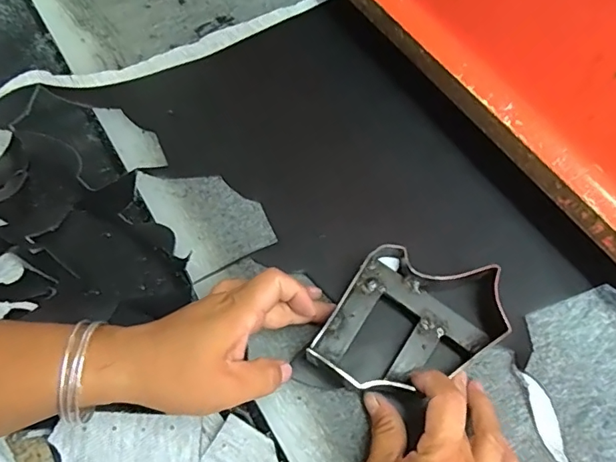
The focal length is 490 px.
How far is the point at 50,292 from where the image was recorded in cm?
40.4

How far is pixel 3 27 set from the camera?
0.543 meters

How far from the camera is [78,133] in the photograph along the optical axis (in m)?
0.490

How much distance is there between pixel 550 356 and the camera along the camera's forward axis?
37.0cm

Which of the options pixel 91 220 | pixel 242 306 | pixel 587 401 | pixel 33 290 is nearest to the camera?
pixel 242 306

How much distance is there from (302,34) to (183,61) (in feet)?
0.434

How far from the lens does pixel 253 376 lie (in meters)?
0.308

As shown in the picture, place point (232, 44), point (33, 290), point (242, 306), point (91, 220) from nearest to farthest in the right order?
point (242, 306)
point (33, 290)
point (91, 220)
point (232, 44)

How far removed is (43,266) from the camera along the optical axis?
16.27 inches

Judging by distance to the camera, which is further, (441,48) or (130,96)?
(130,96)

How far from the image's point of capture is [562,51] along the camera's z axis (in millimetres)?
340

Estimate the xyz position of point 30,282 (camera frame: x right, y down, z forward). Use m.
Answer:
(-0.231, 0.043, 0.405)

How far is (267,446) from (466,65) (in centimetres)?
34.1

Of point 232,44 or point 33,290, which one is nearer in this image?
point 33,290

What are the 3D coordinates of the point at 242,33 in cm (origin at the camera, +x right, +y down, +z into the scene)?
(-7.0, -20.9, 51.3)

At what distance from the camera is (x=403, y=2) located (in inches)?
17.60

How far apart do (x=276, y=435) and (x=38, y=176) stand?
0.339 m

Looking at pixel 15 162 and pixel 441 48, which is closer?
pixel 441 48

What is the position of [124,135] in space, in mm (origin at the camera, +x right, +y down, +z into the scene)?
(-170, -88, 449)

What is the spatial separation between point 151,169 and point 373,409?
0.882 ft

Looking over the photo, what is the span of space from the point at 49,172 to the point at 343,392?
13.77 inches

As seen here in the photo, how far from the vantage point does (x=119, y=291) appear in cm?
41.8

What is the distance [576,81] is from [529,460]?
0.875ft
